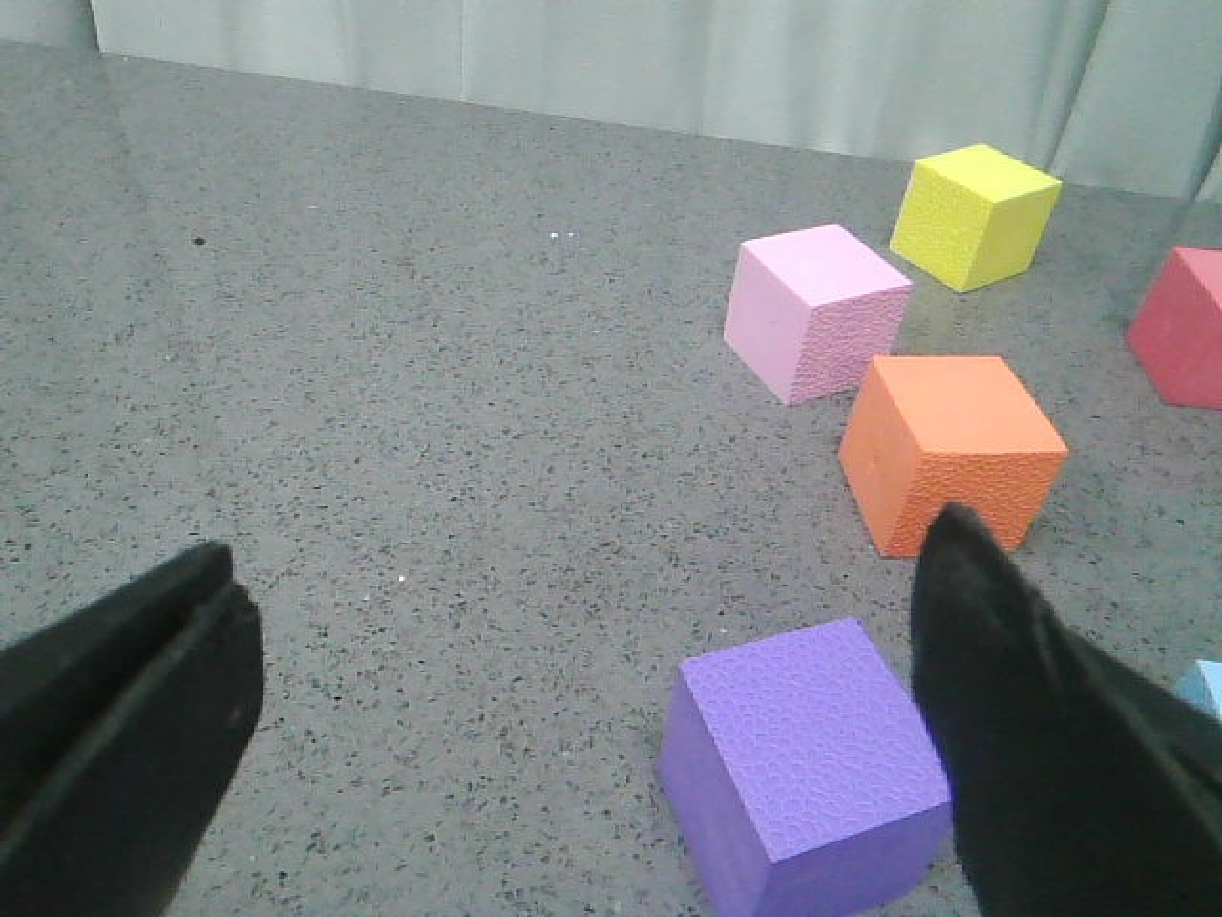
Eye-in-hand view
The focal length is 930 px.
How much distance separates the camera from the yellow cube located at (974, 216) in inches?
I'd say 21.1 in.
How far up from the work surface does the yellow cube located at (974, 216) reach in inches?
It's 2.4 in tall.
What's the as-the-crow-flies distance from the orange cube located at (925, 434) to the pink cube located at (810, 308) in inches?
approx 3.6 in
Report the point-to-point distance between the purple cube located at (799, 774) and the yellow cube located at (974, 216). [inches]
They're about 15.3 in apart.
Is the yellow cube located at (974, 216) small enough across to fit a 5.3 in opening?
Yep.
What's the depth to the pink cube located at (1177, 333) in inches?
Close to 19.2 in.
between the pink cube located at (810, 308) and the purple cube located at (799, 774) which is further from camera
the pink cube
